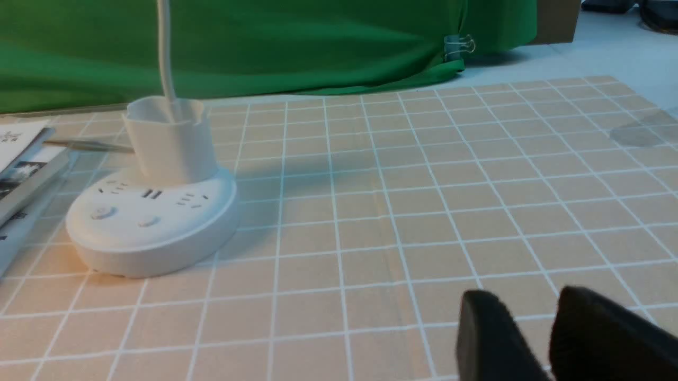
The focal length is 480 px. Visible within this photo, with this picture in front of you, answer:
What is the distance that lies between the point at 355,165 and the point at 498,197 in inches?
5.61

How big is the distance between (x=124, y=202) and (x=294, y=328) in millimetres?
180

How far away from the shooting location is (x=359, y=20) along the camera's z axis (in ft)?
1.984

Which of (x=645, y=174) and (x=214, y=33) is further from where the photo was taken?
(x=214, y=33)

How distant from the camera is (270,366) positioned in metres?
0.293

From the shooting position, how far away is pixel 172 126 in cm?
37.6

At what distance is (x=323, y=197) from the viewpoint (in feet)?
1.449

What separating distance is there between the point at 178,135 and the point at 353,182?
163mm

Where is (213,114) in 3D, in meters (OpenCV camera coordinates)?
(-0.167, -0.105, 0.594)

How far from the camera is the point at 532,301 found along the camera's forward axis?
331mm

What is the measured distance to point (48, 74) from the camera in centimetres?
57.9

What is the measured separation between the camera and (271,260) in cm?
37.3

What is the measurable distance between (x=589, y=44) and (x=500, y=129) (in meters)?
0.349

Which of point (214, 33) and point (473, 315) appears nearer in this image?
point (473, 315)

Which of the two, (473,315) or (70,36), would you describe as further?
(70,36)

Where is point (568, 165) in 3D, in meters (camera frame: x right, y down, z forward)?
(0.214, -0.033, 0.472)

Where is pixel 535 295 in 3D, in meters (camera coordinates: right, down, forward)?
(0.130, 0.067, 0.334)

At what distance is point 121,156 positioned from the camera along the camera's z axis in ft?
1.680

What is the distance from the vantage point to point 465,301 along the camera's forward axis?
0.340 feet

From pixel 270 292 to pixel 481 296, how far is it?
26.0cm

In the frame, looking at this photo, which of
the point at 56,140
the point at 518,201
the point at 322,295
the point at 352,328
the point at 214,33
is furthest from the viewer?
the point at 214,33

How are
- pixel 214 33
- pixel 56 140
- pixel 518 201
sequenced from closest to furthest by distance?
pixel 518 201 < pixel 56 140 < pixel 214 33

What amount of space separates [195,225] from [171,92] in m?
0.116
